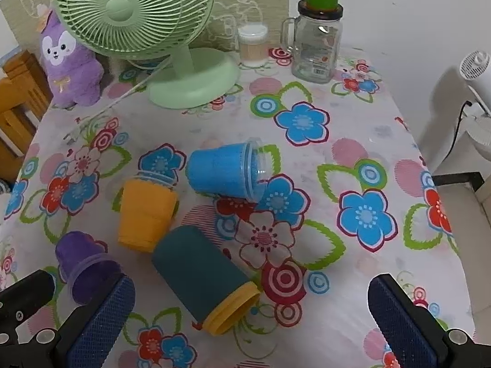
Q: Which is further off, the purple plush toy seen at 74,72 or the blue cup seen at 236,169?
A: The purple plush toy.
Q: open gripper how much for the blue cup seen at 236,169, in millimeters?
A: Approximately 60 mm.
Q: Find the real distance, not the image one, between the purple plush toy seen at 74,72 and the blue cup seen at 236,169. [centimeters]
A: Approximately 39.8 cm.
